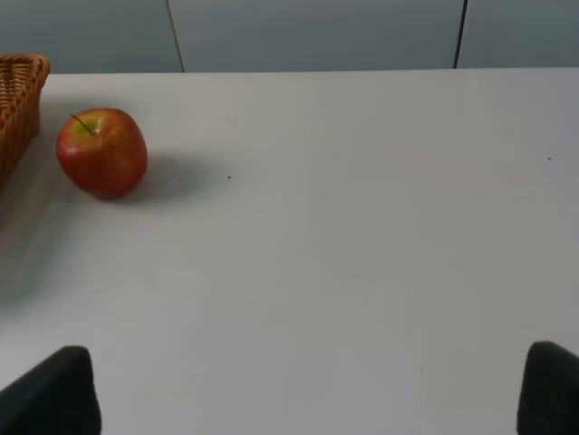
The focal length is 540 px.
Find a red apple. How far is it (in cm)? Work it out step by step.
Location: (101, 153)
Edge pixels: (101, 108), (101, 198)
Size in pixels = 198 - 108 = 90 px
True size ≈ 8.4 cm
Depth = focal length · true size / size in pixels = 540 · 8.4 / 90 = 50.4 cm
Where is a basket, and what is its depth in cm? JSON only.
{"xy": [19, 100], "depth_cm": 54.6}
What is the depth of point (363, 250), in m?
0.471
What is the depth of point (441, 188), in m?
0.517
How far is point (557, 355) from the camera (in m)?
0.107
